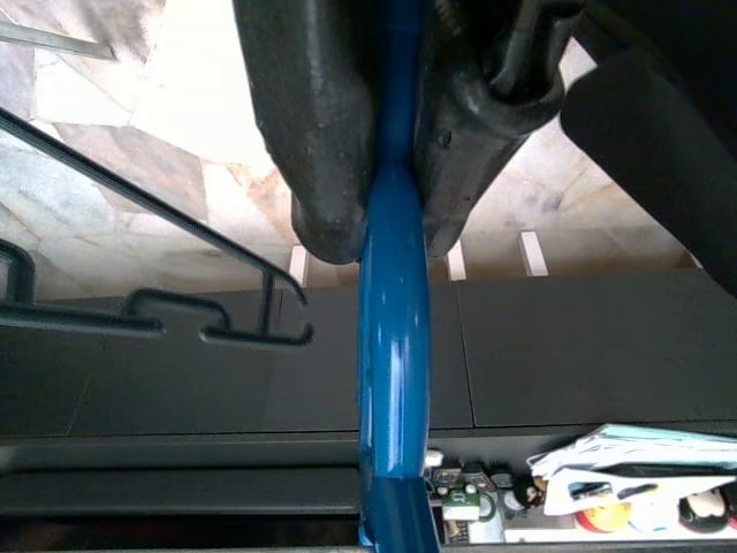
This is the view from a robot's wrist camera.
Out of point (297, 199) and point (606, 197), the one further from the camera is point (606, 197).
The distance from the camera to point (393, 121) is 0.07 m.
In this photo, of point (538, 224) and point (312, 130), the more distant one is point (538, 224).
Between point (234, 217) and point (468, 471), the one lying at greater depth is point (234, 217).
